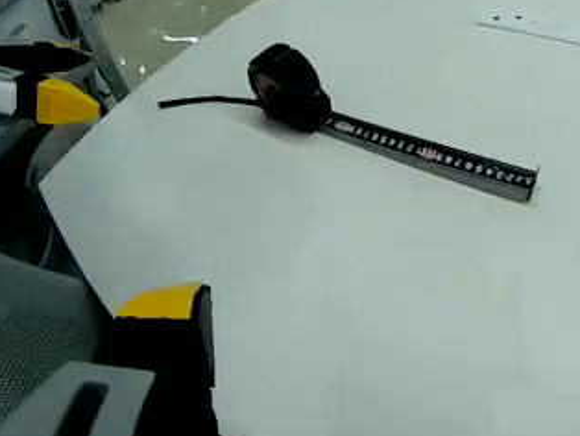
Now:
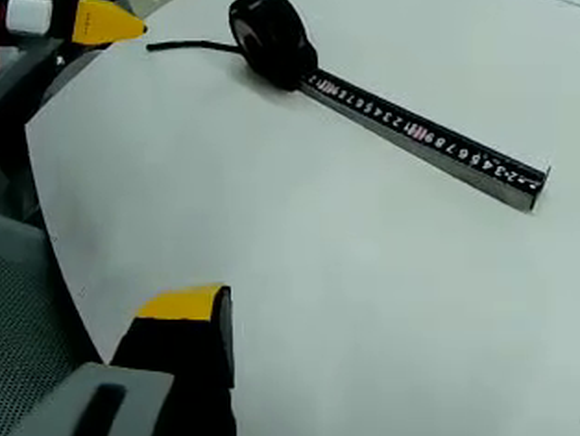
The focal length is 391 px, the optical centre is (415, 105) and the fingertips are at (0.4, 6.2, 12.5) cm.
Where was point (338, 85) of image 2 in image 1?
[354, 124]
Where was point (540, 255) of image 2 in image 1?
[537, 242]
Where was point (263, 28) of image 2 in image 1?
[284, 81]
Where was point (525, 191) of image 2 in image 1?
[522, 187]
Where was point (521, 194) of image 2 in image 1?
[519, 190]
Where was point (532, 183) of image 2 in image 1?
[527, 180]
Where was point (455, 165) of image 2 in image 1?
[462, 175]
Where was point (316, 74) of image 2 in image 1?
[332, 117]
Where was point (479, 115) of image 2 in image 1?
[473, 135]
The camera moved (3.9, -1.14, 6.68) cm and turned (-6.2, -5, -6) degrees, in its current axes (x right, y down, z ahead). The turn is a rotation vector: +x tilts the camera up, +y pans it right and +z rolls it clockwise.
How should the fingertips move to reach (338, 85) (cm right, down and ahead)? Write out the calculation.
Same point in image 1: (354, 124)
Lens distortion: small
Corrected for the turn = (354, 124) rotated by (6.2, 5, 6) degrees = (389, 77)
Shift in x = 389 - 338 = 51 px
Pixels from centre = 389 - 415 = -26 px
Depth = (focal length × move right - pixels from centre × move ahead) / shift = (391 × 3.9 - (-26) × 6.68) / 51 = (1524.9 - (-173.68)) / 51 = 1698.58 / 51 = 33.3 cm
Right of the camera = (x - centre x) × depth / focal length = (338 - 415) × 33.3 / 391 = -6.6 cm
Down from the camera = (y - centre y) × depth / focal length = (85 - 105) × 33.3 / 391 = -1.7 cm
From the fingertips = (right, down, depth) - fingertips = (-6.6, -1.7, 33.3) - (0.4, 6.2, 12.5) = (-7.0, -7.9, 20.8) cm
Between the fingers? no
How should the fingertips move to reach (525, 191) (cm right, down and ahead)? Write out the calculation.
Same point in image 1: (522, 187)
Lens distortion: small
Corrected for the turn = (522, 187) rotated by (6.2, 5, 6) degrees = (550, 158)
Shift in y = 158 - 191 = -33 px
Pixels from centre = 158 - 105 = 53 px
Depth = (focal length × move down - pixels from centre × move ahead) / shift = (391 × (-1.14) - 53 × 6.68) / (-33) = (-445.74 - 354.04) / (-33) = -799.78 / (-33) = 24.2 cm
Right of the camera ≈ 7.1 cm
Down from the camera ≈ 5.6 cm
From the fingertips = (right, down, depth) - fingertips = (7.1, 5.6, 24.2) - (0.4, 6.2, 12.5) = (6.7, -0.6, 11.7) cm
Between the fingers? no
